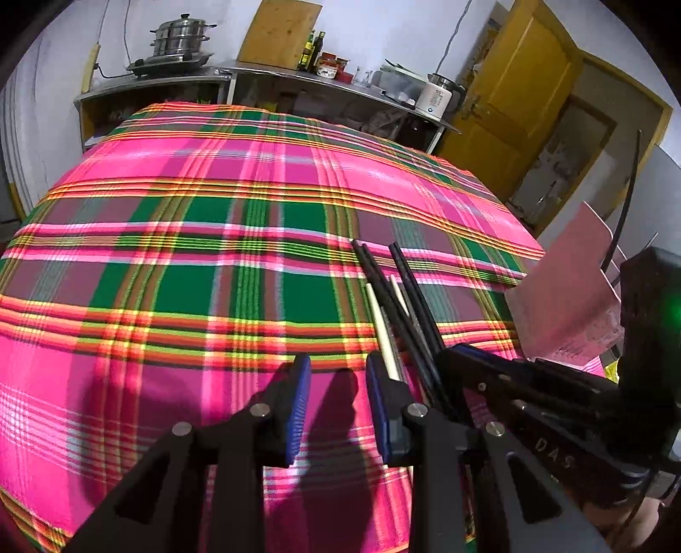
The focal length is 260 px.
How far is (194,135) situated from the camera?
256 millimetres

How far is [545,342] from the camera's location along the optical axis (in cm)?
18.0

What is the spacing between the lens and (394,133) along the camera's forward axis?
133.5cm

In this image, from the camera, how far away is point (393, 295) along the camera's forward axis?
17.8cm

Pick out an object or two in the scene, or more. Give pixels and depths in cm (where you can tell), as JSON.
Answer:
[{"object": "chopsticks", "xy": [404, 306], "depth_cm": 17.7}, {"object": "pink holder", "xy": [566, 298]}]

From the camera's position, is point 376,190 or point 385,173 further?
point 385,173

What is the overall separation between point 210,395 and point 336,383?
65 millimetres

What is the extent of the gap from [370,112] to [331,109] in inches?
8.85

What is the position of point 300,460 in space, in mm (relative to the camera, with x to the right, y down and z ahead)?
(-17, 77, 103)

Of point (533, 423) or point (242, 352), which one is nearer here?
point (533, 423)

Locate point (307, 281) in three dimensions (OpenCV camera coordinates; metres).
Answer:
(-0.018, -0.007, 0.168)

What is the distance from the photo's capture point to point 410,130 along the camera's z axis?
52.94 inches

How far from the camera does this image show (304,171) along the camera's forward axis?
24.6cm

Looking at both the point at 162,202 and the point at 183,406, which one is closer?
the point at 183,406

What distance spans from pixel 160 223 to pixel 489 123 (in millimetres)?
1689

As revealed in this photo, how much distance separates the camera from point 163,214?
6.35 inches

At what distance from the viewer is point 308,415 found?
11.8cm

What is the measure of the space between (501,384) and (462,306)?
101mm
